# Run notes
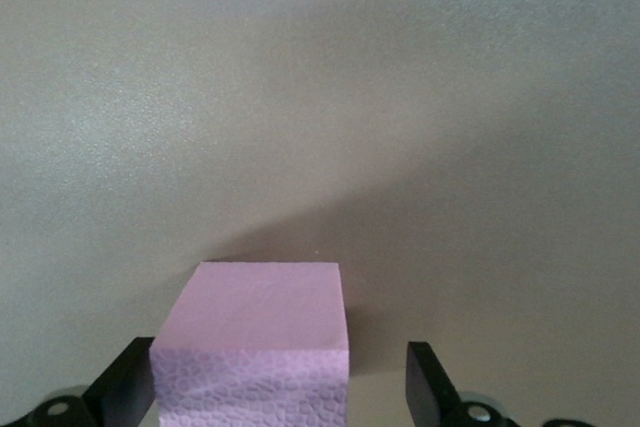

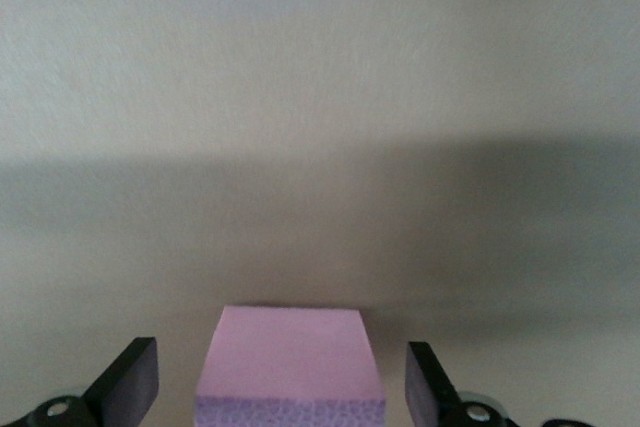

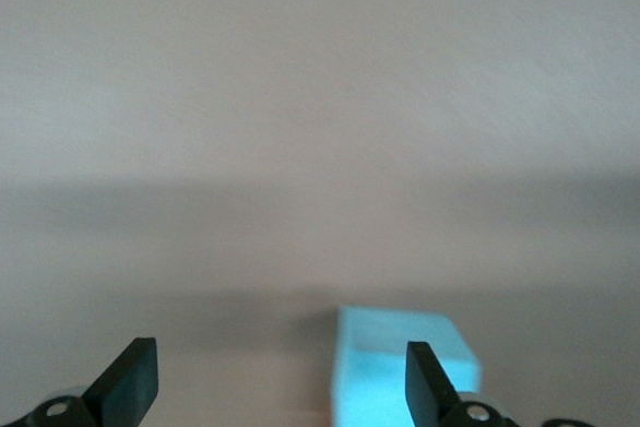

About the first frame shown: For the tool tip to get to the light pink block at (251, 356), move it 0.7 cm to the left, 2.0 cm up and 3.7 cm back.
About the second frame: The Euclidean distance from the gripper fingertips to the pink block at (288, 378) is 3.4 cm.
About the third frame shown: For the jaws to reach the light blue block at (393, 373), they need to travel 5.0 cm to the right, 2.0 cm down and 3.1 cm forward.
